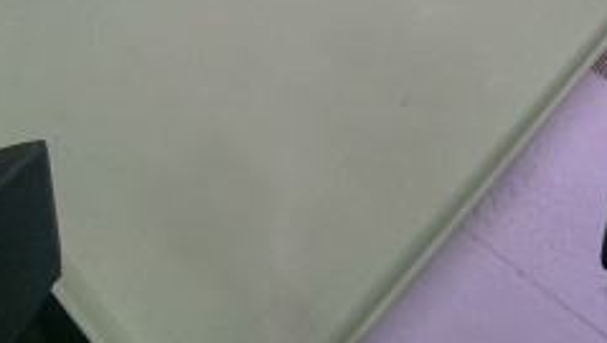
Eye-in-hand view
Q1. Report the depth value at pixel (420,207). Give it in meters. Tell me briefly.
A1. The depth of pixel (420,207) is 0.197m.

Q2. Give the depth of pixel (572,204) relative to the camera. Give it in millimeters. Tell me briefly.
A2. The z-distance from the camera to pixel (572,204) is 199mm.

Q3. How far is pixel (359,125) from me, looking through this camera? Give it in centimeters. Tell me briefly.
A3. Along the camera's viewing axis, pixel (359,125) is 21.4cm out.

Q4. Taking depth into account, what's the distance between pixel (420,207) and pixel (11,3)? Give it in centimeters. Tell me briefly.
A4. The distance of pixel (420,207) from pixel (11,3) is about 21.3cm.

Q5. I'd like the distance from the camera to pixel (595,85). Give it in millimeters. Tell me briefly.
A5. From the viewpoint of this photo, pixel (595,85) is 222mm away.

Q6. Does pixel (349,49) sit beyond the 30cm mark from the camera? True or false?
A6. False.

